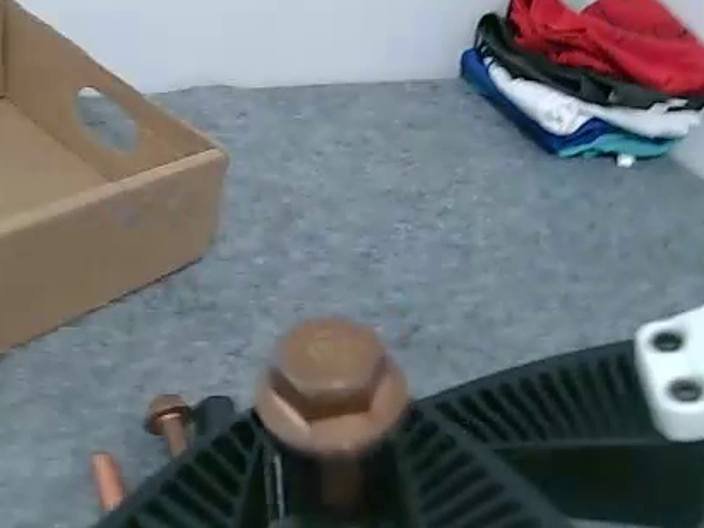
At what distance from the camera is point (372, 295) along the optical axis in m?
0.44

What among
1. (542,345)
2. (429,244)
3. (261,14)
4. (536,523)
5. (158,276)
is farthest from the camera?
(261,14)

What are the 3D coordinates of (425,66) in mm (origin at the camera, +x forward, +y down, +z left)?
(702, -178, -66)

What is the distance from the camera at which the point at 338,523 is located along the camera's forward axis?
117mm

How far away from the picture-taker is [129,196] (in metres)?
0.33

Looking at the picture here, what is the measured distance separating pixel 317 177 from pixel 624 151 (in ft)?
1.02

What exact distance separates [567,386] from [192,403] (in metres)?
0.24

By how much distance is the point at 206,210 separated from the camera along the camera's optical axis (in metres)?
0.39

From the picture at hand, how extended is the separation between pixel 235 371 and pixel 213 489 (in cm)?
26.4

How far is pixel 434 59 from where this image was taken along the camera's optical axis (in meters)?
0.70

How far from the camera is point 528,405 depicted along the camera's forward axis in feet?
0.45

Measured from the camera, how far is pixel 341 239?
470 mm

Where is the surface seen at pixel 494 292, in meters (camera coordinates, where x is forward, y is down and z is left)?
(0.474, 0.017, -0.087)

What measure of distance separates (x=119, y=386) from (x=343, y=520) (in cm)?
24.4

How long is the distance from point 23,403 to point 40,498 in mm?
46

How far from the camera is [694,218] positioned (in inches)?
24.84

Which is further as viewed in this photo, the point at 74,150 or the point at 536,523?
the point at 74,150

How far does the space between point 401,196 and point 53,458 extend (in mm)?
299

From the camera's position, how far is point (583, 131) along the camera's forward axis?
25.54 inches

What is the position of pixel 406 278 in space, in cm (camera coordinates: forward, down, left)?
(45.8, 0.9, -3.3)

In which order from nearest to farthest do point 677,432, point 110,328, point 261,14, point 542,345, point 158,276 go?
point 677,432, point 110,328, point 158,276, point 542,345, point 261,14

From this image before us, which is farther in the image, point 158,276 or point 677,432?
point 158,276

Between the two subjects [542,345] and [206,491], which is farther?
[542,345]
